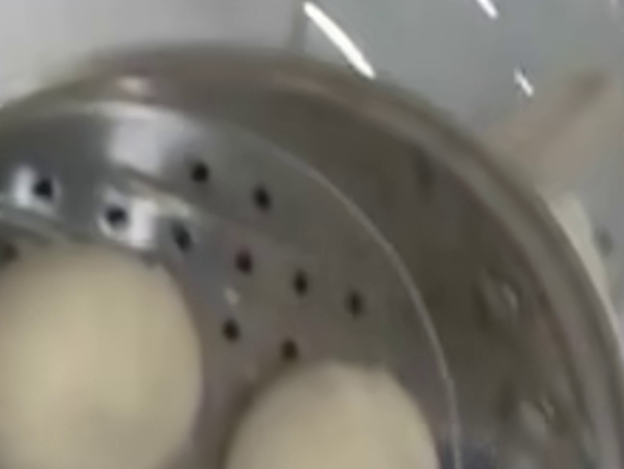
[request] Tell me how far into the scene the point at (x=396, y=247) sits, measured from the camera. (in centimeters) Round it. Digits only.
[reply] 34
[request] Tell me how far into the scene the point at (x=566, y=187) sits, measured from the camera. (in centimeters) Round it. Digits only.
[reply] 53
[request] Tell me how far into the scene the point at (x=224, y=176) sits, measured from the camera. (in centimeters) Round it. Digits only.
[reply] 31
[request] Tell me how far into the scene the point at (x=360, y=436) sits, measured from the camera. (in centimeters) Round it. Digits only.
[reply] 30
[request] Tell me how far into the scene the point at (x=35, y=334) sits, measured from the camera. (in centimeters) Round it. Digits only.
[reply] 24
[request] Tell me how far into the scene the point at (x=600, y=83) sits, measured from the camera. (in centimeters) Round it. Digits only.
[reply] 56
